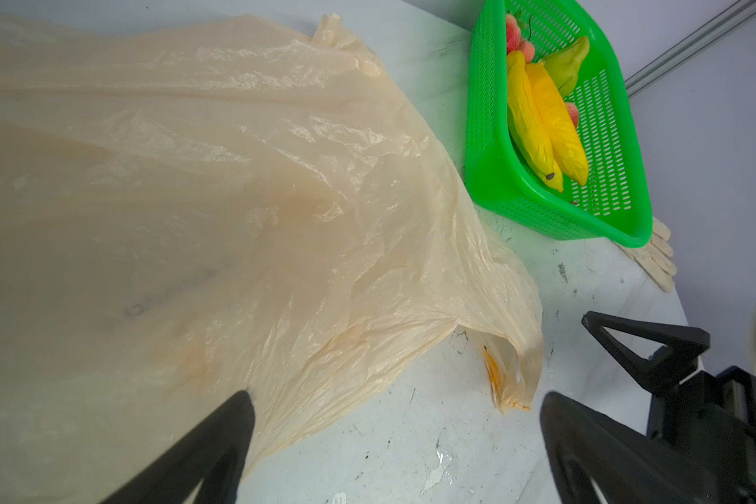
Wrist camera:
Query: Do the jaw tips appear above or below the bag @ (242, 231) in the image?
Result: below
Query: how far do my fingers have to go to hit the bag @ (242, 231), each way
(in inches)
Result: left by 4.6; up by 0.0; forward by 5.4
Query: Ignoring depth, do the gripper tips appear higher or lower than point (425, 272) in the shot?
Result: lower
